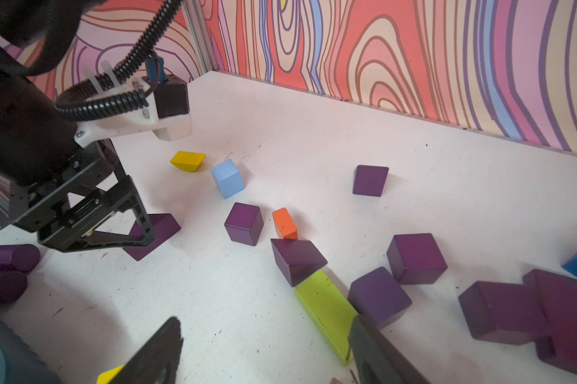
<question>The gripper must shift which way to line up with the purple cube at <379, 299>, left or right? Return JSON.</question>
<answer>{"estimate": "right"}</answer>
<question>In this wrist-cam shot, is the blue cube at <225, 172> on the left or the right side of the fingers? Return JSON.</question>
<answer>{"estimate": "left"}</answer>
<question>Where along the depth axis is the lime-green block at <332, 312>, counting from the camera? Give it in centimeters. Return JSON.</question>
<answer>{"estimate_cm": 17.7}</answer>
<question>Give the lateral move that would center the gripper on the lime-green block at <332, 312>. Give it in centimeters. Return JSON. Use signs: + is right.</question>
<answer>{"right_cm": 5.3}</answer>
